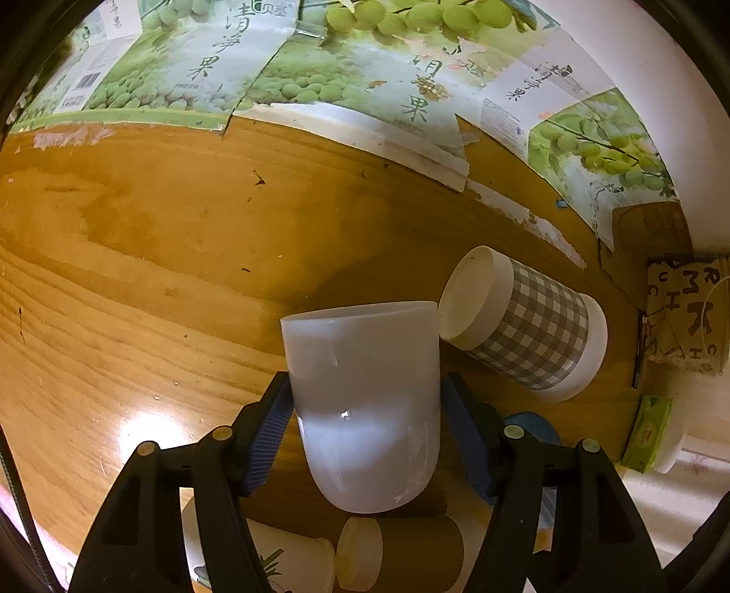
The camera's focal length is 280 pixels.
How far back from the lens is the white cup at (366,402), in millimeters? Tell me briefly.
Roughly 90 mm from the viewpoint.
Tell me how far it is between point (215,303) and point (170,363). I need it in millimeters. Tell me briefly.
approx 42 mm
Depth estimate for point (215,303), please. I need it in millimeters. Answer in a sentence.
Point (215,303) sits about 126 mm away.
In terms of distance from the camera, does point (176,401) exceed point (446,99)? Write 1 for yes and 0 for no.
0
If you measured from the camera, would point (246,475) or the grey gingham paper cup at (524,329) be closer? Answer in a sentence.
That would be point (246,475).
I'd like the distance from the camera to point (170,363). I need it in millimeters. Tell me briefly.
Maybe 119 mm.
